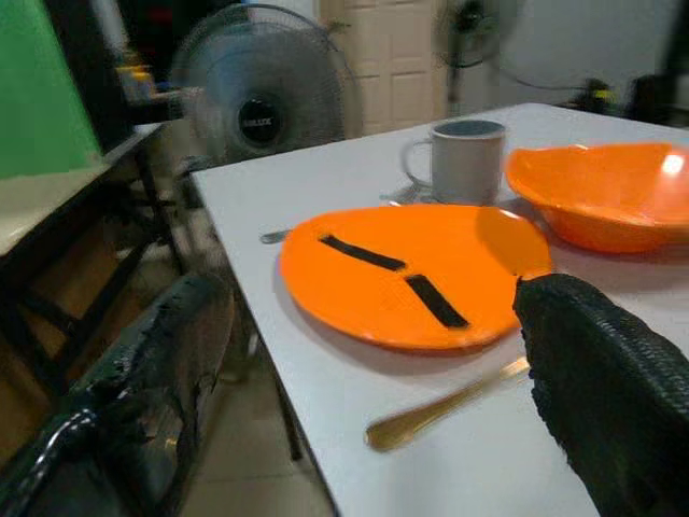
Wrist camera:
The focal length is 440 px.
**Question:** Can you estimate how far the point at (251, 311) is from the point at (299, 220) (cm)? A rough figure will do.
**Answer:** Roughly 17 cm

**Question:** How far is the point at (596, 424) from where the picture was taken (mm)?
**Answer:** Roughly 71 mm

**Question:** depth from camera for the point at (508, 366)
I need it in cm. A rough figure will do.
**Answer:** Roughly 28 cm

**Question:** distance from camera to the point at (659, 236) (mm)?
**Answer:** Roughly 328 mm

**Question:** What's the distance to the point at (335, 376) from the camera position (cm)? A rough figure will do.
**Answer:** Roughly 28 cm

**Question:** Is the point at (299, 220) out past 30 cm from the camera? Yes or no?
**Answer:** Yes

